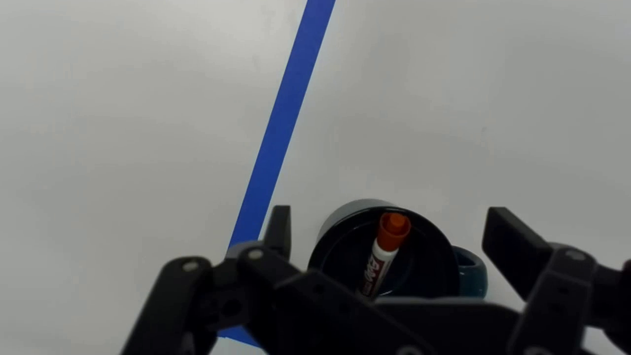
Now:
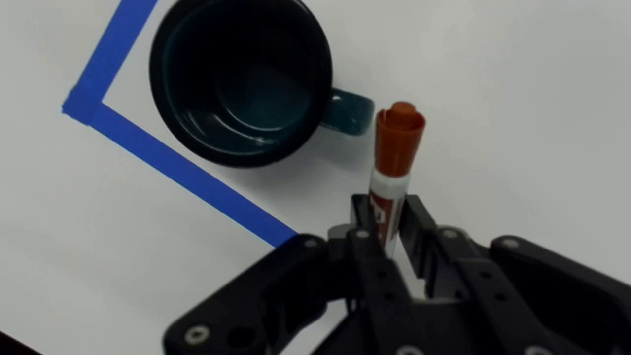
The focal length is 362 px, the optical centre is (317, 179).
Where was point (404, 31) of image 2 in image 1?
[475, 185]
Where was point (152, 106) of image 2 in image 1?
hidden
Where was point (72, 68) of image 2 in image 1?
hidden
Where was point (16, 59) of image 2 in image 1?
hidden
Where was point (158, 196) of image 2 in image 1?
out of view
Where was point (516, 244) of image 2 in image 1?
on the gripper
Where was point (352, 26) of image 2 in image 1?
[430, 194]
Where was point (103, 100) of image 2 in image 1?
hidden
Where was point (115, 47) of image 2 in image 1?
hidden
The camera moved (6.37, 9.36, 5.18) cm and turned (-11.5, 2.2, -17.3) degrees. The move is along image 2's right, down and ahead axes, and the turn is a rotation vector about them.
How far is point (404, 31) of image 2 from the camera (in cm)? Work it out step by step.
Match in image 1: (475, 185)
Lens distortion: small
Corrected for the turn = (475, 185) rotated by (11.5, -2.2, 17.3) degrees = (461, 158)
Parallax in y = 158 − 31 = 127 px
Pixels from centre = 158 − 179 = -21 px
Depth = (focal length × move down − pixels from centre × move ahead) ÷ parallax = (362 × 9.36 − (-21) × 5.18) ÷ 127 = (3388.32 − (-108.78)) ÷ 127 = 3497.1 ÷ 127 = 27.5 cm
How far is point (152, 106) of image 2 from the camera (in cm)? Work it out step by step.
Match in image 1: hidden, so can't triangulate
Depth ≈ 30.0 cm
